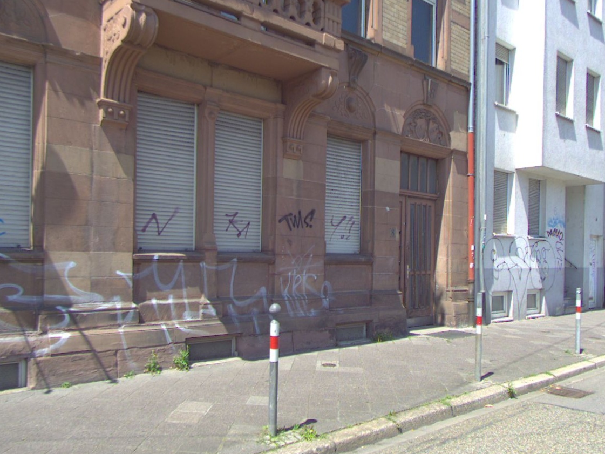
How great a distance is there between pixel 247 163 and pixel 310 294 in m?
2.13

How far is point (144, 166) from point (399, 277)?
5422 millimetres

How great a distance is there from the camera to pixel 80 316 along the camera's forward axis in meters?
5.83

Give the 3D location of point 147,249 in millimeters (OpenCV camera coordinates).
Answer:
(-1949, 266, 6676)

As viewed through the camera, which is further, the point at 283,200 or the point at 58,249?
the point at 283,200

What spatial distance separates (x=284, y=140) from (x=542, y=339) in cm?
563

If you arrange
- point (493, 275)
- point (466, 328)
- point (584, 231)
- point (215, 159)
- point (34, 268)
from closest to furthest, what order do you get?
point (34, 268) → point (215, 159) → point (466, 328) → point (493, 275) → point (584, 231)

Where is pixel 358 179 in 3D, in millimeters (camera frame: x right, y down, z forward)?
(956, -786, 9383)

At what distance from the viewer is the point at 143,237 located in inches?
264

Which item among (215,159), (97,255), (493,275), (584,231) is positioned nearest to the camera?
(97,255)

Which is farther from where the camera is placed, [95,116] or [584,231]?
[584,231]

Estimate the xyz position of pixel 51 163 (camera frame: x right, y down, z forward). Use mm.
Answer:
(-2706, -651, 5761)

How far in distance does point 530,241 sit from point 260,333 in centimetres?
828

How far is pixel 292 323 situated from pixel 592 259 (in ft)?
37.1

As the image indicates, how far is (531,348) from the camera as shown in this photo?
8578 mm

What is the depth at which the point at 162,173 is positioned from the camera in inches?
273

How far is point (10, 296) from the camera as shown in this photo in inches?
215

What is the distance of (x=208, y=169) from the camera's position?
23.4 feet

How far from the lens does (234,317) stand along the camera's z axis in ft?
23.5

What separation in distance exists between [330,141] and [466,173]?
3.67 m

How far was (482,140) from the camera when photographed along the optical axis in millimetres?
11568

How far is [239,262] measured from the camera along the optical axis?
7373mm

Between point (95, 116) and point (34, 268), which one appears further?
point (95, 116)
